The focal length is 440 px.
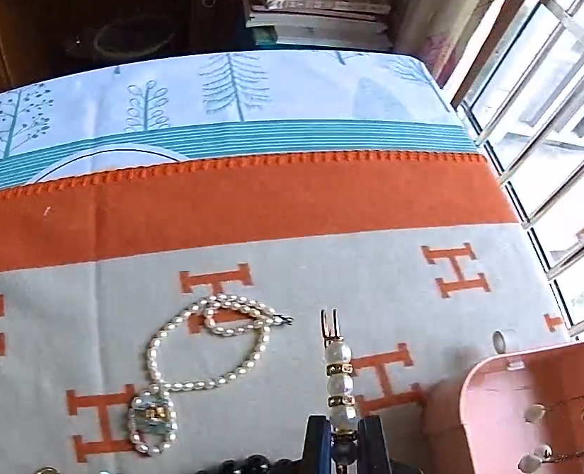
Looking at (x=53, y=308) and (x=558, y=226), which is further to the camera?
(x=558, y=226)

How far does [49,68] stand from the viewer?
1.085 meters

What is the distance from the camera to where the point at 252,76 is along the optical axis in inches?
15.64

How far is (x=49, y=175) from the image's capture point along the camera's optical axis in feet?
1.010

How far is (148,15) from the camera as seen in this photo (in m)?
1.011

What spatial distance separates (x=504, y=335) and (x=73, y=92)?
423 mm

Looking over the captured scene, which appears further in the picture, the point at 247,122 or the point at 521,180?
the point at 521,180

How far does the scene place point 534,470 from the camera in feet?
0.735

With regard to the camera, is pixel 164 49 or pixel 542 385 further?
pixel 164 49

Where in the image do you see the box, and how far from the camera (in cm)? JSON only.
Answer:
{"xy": [487, 429], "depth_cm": 24.4}

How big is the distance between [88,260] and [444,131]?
0.331m

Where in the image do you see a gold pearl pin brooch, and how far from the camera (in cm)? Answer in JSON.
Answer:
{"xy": [338, 379], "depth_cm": 11.3}

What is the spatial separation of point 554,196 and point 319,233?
1.994 feet

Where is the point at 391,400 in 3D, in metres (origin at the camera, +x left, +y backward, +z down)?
(-0.062, -0.251, 0.100)

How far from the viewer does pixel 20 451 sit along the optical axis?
0.656 ft

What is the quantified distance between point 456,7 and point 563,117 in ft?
1.014

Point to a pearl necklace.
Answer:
(204, 358)

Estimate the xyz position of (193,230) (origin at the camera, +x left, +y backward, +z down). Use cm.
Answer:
(6.7, -29.5, -0.5)

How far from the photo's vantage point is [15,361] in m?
0.228

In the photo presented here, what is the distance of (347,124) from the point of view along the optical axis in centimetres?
37.7
